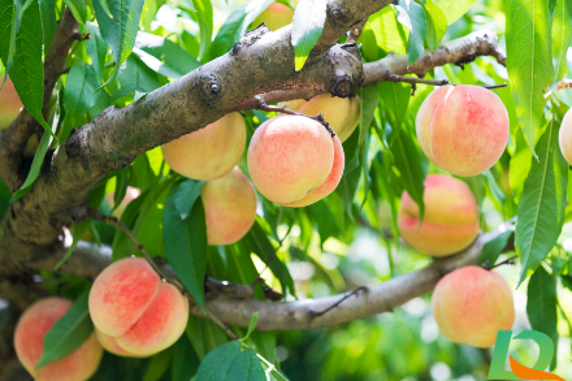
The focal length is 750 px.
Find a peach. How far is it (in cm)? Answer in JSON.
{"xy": [137, 308], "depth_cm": 61.6}
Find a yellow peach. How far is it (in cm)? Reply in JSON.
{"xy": [294, 160], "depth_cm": 49.4}
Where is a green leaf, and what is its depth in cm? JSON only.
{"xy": [529, 55], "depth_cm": 53.4}
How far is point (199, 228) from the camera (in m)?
0.638
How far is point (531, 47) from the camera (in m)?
0.533
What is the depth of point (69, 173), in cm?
58.0
